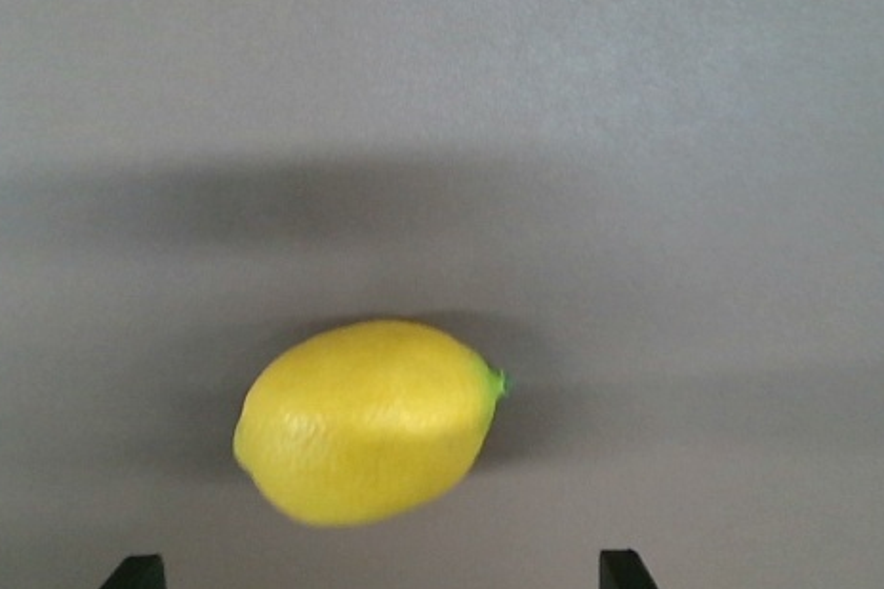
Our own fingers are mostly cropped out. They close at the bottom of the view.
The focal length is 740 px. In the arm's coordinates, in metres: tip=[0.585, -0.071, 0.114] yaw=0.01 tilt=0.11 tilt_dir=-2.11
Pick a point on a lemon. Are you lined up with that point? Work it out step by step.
Lemon: pixel (366, 420)
Where the gripper would land: (407, 448)
Gap right in the image ≈ -0.012 m
Gap up in the image ≈ 0.009 m
Image right, in the arm's axes = (cos(yaw), sin(yaw)) = (cos(0.01), sin(0.01)) = (1.000, 0.010)
Image up, in the arm's axes = (-sin(yaw), cos(yaw)) = (-0.010, 1.000)
Move = gap right × image right + gap up × image up = -0.012 × (1.000, 0.010) + 0.009 × (-0.010, 1.000) = (-0.012, 0.009) m
Goal = tip + move = (0.585, -0.071) + (-0.012, 0.009) = (0.573, -0.062) m
Distance to move = √((-0.012)² + 0.009²) = 0.015 m
Lined up (within 0.02 m)? 0.015 < 0.02, so yes
